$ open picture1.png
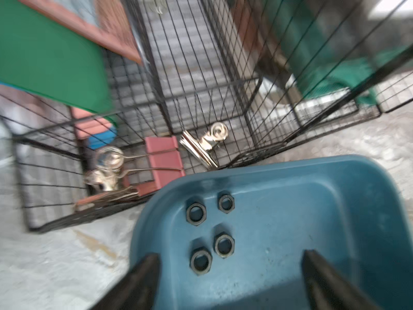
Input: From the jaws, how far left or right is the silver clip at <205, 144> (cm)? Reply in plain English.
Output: Estimate: 2.8 centimetres to the left.
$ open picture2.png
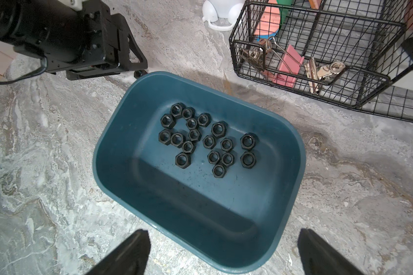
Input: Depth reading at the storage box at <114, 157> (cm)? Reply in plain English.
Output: Looks like 23.7 centimetres.
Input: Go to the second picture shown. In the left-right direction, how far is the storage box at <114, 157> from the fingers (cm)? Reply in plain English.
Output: Close to 16.2 centimetres to the left.
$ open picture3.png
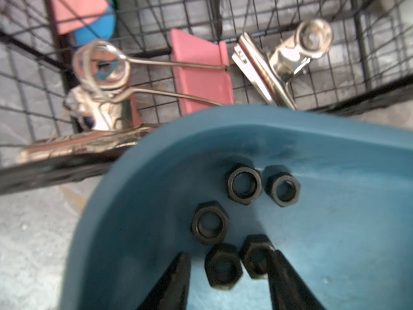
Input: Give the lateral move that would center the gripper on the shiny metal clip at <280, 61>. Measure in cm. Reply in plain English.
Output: 2.9 centimetres to the right, approximately.
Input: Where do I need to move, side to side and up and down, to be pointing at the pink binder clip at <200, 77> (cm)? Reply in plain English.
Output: About 1.5 centimetres to the left and 8.3 centimetres up.
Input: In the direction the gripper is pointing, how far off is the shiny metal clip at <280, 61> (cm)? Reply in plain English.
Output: Roughly 4.8 centimetres.
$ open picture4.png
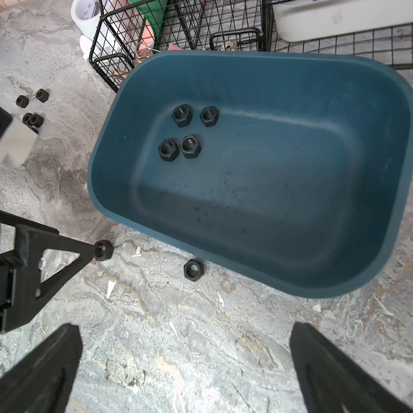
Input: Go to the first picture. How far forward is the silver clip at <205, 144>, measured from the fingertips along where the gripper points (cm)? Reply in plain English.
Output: Approx. 11.3 centimetres.
